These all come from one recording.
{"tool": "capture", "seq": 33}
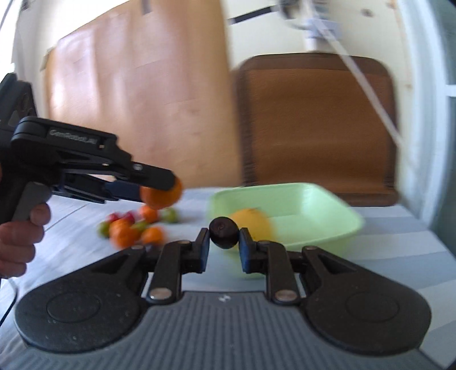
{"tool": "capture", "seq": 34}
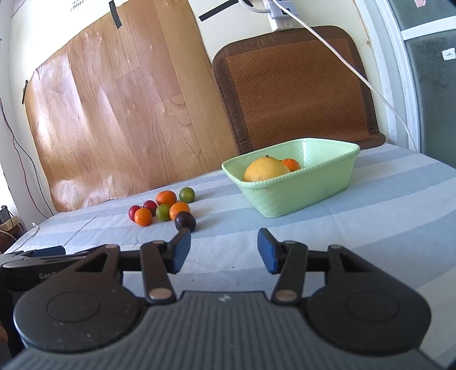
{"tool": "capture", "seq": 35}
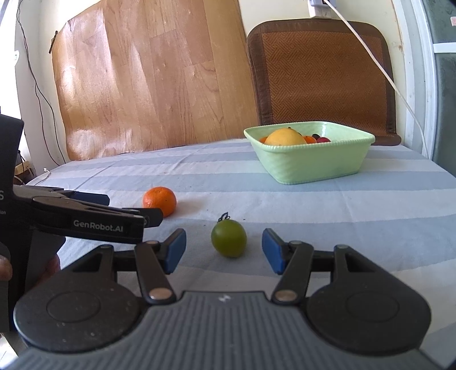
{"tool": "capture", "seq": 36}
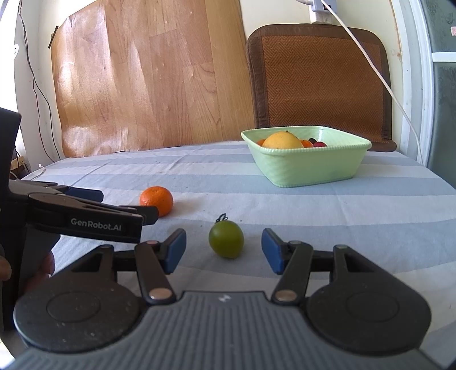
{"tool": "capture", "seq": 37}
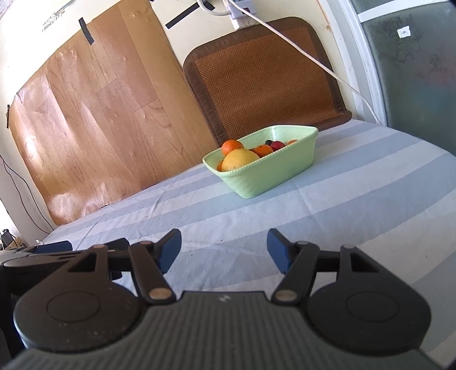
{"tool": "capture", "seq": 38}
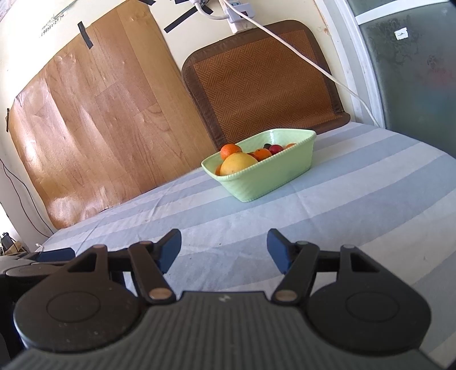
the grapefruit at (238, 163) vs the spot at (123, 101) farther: The spot at (123, 101)
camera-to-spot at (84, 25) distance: 42 cm
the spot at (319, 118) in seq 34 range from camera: 46 cm
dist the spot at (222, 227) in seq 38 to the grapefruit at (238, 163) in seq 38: 9 cm
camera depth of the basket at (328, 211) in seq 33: 27 cm
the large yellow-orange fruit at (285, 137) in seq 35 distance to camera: 26 cm
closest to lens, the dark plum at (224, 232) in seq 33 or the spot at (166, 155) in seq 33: The dark plum at (224, 232) in seq 33
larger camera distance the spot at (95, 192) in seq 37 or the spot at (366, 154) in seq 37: The spot at (95, 192) in seq 37
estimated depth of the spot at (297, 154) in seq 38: 29 cm
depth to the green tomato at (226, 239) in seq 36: 16 cm
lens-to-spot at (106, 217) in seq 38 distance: 55 cm
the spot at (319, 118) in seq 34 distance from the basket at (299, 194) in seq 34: 33 cm
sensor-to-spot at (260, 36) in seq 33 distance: 39 cm
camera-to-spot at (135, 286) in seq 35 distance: 13 cm
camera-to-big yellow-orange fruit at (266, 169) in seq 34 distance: 25 cm
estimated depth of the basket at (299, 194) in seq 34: 23 cm
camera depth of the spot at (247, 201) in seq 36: 24 cm
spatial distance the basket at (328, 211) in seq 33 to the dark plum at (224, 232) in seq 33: 20 cm
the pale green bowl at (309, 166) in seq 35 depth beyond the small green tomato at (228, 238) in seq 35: 8 cm
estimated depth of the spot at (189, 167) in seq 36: 38 cm
